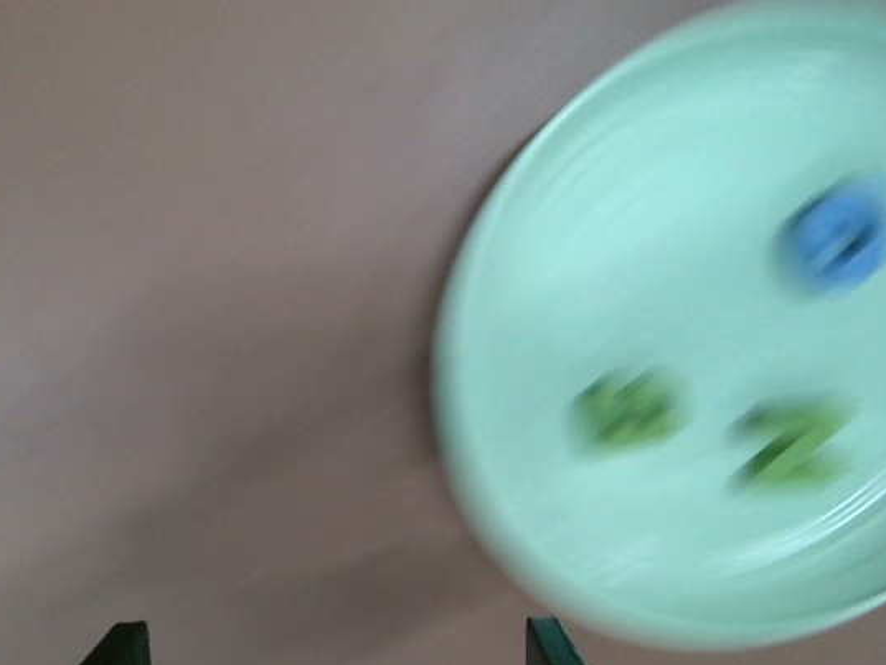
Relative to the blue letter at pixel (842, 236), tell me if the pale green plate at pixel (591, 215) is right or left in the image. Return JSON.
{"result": "left"}
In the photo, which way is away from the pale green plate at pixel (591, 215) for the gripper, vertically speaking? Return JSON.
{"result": "down"}
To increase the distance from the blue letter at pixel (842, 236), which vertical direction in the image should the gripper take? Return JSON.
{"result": "down"}
